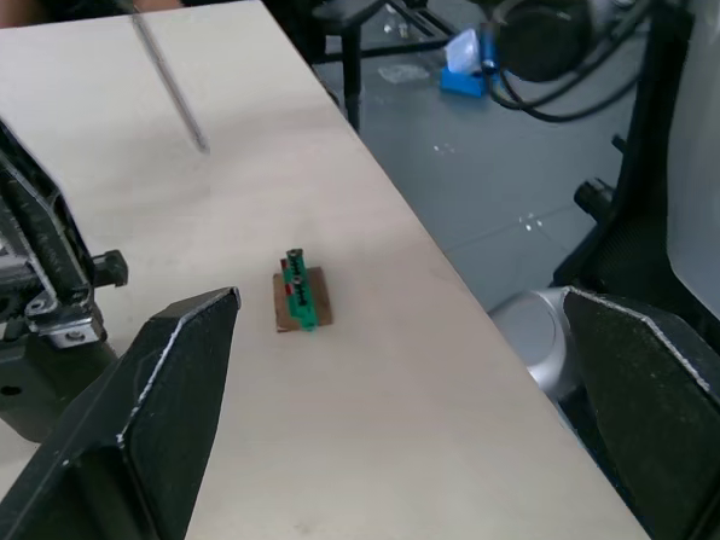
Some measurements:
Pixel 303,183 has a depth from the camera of 13 inches.
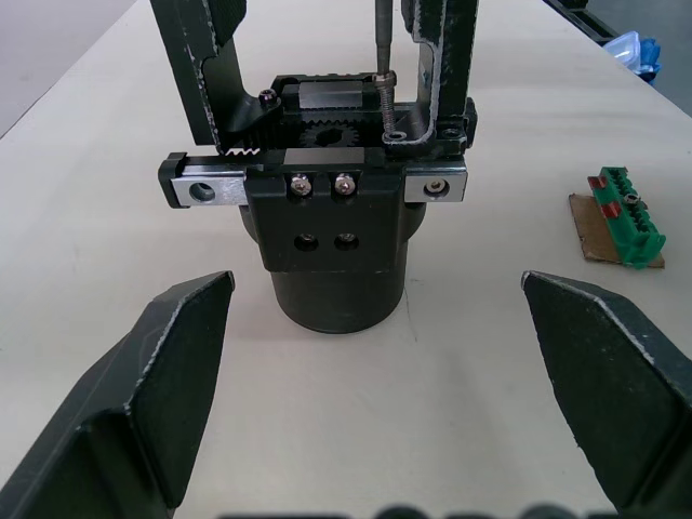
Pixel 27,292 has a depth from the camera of 7 inches.
